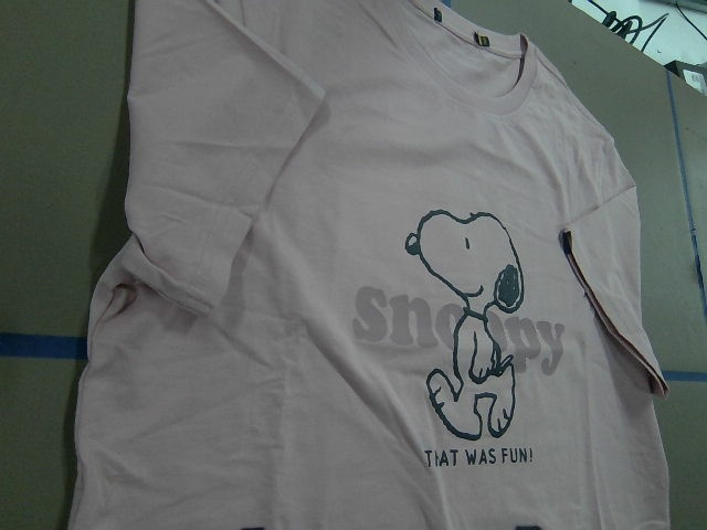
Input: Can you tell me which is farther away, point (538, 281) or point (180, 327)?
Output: point (538, 281)
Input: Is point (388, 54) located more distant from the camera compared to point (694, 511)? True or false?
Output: False.
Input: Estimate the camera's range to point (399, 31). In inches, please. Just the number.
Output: 15.7
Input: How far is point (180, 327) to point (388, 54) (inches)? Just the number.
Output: 10.1
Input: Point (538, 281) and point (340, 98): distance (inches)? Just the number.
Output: 8.7
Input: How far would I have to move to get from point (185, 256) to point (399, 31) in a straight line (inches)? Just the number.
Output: 9.9
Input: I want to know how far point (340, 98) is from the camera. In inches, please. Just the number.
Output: 13.9
